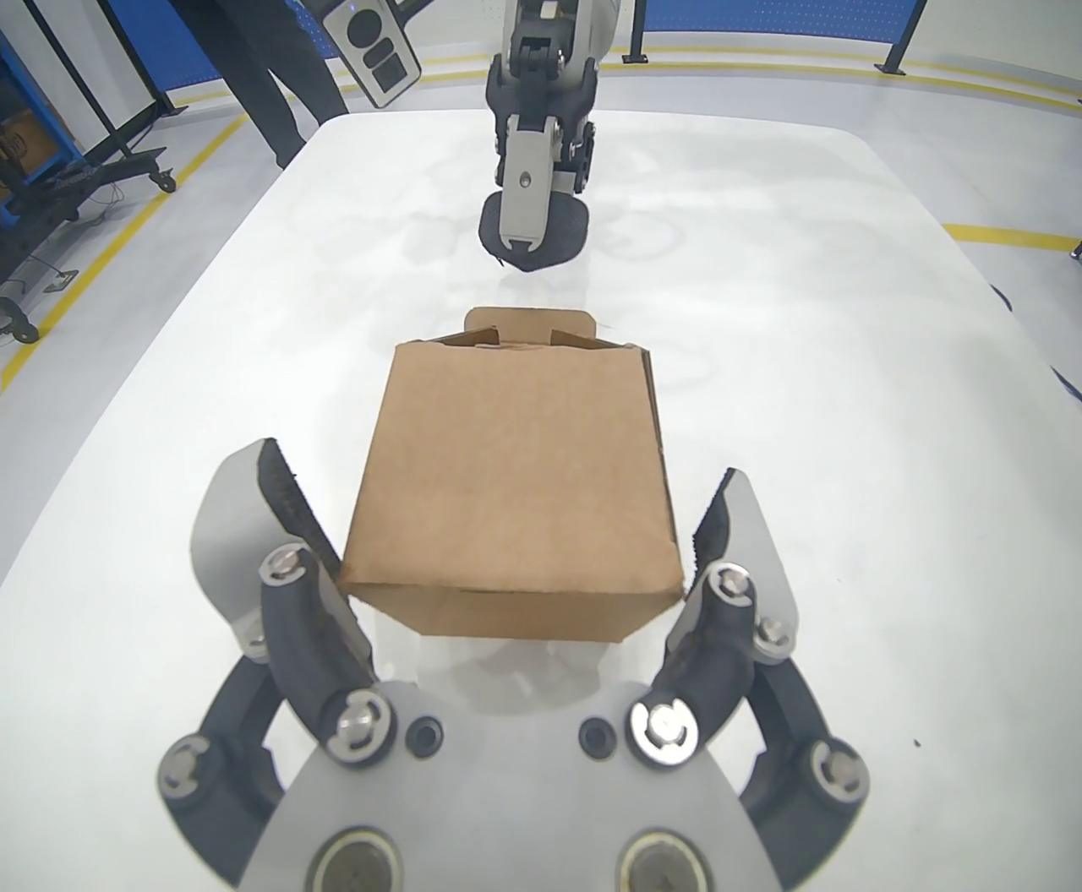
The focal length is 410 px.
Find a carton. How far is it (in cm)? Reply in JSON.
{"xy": [511, 472], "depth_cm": 10.5}
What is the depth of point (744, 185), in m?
0.338
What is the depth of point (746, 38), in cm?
206.9
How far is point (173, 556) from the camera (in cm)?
18.0
